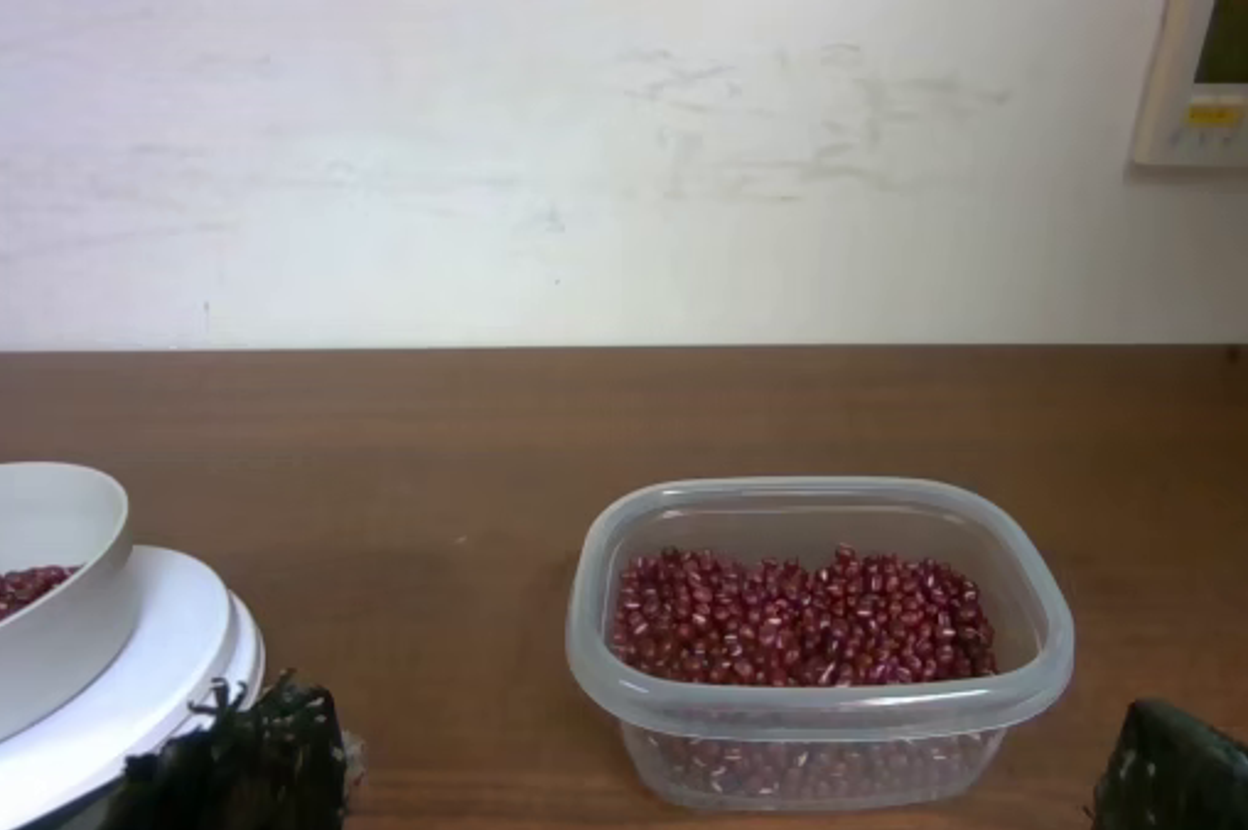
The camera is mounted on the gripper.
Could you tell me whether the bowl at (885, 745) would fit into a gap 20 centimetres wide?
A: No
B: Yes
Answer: B: Yes
